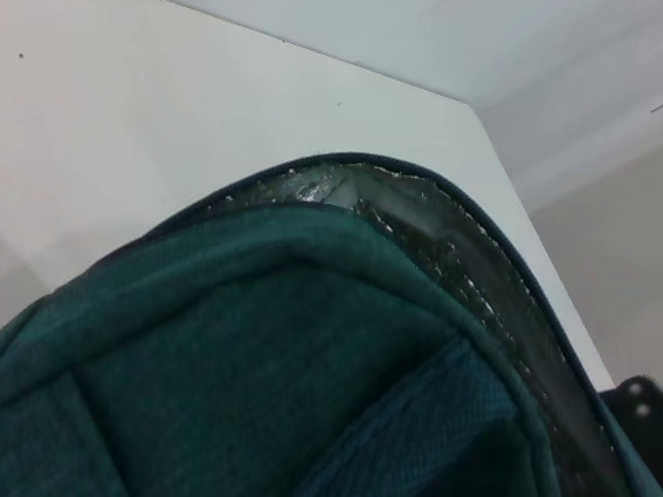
Estimate how far from the lens the point at <613, 196> is. Answer: 166 centimetres
Estimate how far from the lens the point at <525, 66> is. Answer: 87 centimetres
Estimate how far from the lens the point at <559, 184> is. Answer: 154 centimetres
Estimate how far from the lens the point at <52, 199> is. Answer: 36 centimetres
Estimate how far from the lens the point at <574, 281> is. Answer: 172 centimetres
Estimate how far from the lens the point at <615, 207> is. Answer: 166 centimetres
Please give distance of the point at <613, 196> from the point at <559, 184>. Answer: 19 centimetres
How far off is the point at <107, 177> from whoever took this picture? Answer: 40 centimetres
